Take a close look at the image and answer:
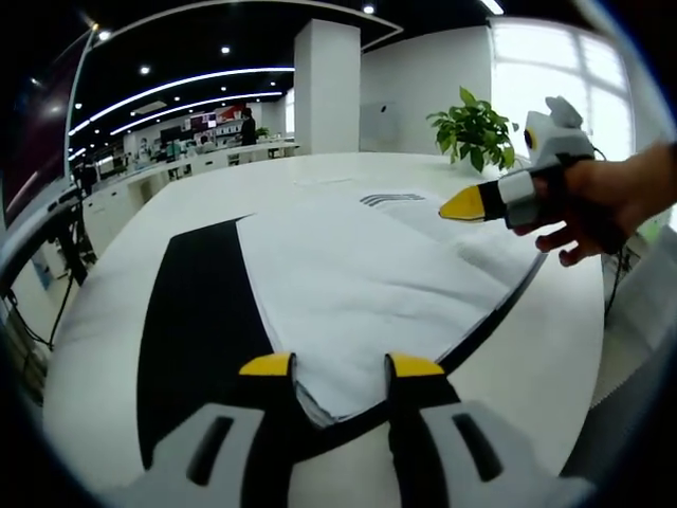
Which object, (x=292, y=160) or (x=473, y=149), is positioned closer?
(x=473, y=149)

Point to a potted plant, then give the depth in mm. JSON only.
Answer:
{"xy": [476, 127], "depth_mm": 644}

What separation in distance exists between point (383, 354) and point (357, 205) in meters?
0.244

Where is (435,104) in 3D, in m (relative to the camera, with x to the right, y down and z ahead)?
(1.229, -1.956, 2.247)

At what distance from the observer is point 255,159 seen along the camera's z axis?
4.163 meters

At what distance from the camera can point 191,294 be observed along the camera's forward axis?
167 millimetres

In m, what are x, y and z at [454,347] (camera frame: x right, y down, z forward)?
(0.073, 0.061, 0.122)

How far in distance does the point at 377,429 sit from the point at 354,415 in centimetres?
1.4

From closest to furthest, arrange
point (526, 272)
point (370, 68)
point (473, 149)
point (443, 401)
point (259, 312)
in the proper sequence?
point (443, 401) → point (259, 312) → point (526, 272) → point (473, 149) → point (370, 68)

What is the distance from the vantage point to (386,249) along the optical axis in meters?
0.222

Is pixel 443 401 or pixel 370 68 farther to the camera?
pixel 370 68

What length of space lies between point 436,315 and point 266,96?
734.8 cm

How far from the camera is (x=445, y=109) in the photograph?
84.94 inches

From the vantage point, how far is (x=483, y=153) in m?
0.668

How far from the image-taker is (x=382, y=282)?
0.180 m

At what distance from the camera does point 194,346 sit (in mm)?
122

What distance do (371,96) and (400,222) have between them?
12.852ft

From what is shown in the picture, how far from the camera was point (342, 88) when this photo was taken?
2.343m
